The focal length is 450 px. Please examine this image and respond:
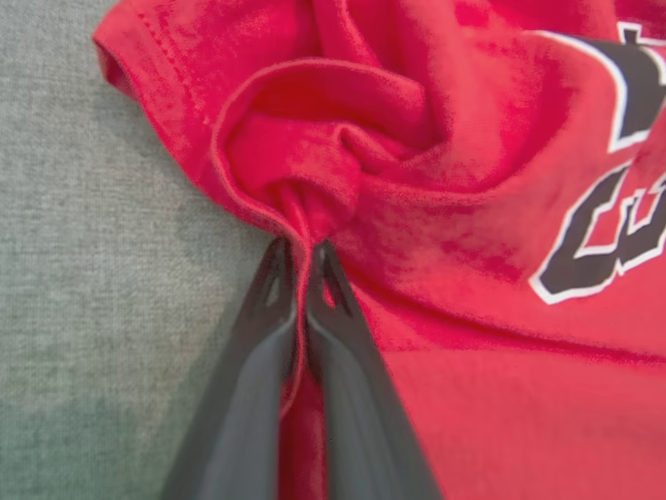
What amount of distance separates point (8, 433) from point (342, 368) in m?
0.065

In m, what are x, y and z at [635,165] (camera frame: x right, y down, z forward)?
(0.085, -0.024, 0.132)

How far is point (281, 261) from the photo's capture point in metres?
0.095

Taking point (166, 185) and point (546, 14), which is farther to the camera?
point (546, 14)

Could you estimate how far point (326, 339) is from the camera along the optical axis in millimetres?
77

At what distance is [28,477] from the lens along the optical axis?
0.078 metres

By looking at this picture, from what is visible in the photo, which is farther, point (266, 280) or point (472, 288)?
point (472, 288)

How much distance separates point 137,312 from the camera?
9.4 centimetres

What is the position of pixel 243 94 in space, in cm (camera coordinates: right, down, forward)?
(-1.9, -3.4, 9.3)

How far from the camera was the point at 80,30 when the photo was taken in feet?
0.349

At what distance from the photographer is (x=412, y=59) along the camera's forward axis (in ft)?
0.334

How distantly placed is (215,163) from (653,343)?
0.137 m

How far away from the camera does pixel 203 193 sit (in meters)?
0.102

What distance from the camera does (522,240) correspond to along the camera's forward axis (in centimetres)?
11.4

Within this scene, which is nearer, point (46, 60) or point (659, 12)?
point (46, 60)

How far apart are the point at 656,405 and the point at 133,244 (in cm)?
14.8

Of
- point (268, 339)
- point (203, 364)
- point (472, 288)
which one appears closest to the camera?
point (268, 339)

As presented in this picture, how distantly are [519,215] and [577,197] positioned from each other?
2.1 centimetres

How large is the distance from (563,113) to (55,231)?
0.114 m

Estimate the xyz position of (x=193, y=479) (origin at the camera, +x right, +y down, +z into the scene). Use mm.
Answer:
(-17, 29, 55)

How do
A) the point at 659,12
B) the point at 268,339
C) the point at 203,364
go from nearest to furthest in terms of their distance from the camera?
the point at 268,339 → the point at 203,364 → the point at 659,12

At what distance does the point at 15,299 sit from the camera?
8.4cm

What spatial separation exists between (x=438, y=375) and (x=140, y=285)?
0.074 metres
